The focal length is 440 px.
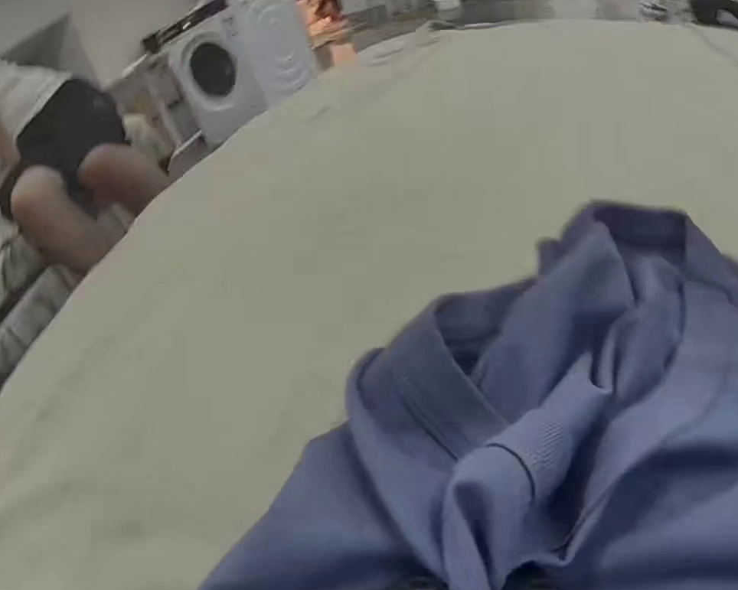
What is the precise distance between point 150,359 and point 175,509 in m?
0.129

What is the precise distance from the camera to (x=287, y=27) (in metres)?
2.278

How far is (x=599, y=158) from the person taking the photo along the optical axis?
0.828 ft

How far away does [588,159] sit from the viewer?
25.5 cm

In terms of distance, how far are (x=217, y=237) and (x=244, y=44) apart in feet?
7.178

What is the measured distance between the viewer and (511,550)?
0.333 ft

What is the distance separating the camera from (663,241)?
0.173 metres

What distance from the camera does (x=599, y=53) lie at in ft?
1.558

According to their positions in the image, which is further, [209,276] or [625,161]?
[209,276]

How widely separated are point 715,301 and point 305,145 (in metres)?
0.444

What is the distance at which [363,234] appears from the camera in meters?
0.273

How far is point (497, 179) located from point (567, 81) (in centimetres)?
23.6

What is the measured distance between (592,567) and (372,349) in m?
0.125

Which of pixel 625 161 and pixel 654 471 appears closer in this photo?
pixel 654 471

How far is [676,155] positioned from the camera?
0.229m

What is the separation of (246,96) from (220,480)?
2.519 meters

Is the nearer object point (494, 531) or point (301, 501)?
point (494, 531)

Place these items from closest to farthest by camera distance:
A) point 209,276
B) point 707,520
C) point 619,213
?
point 707,520
point 619,213
point 209,276

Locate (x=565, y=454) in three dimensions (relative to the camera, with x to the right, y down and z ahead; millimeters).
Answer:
(59, 48, 116)

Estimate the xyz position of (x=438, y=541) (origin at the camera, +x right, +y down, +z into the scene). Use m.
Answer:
(0.017, 0.071, 0.110)

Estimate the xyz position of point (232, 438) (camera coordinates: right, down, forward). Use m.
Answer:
(-0.064, 0.061, 0.185)

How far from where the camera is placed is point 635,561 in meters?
0.097

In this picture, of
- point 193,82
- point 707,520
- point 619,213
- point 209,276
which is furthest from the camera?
point 193,82
